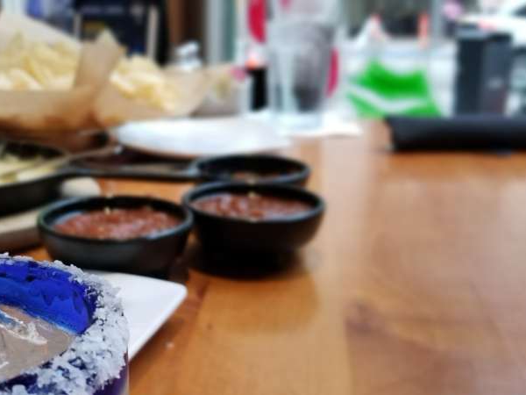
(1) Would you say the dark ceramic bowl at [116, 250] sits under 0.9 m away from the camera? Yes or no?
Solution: Yes
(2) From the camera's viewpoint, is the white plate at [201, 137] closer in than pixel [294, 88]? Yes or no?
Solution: Yes
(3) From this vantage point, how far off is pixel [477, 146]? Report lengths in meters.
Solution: 0.963 m
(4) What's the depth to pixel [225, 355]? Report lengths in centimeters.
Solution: 48.9 cm
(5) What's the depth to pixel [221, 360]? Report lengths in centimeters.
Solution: 48.4 cm
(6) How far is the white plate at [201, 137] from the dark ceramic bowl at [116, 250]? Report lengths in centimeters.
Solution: 41.4 cm
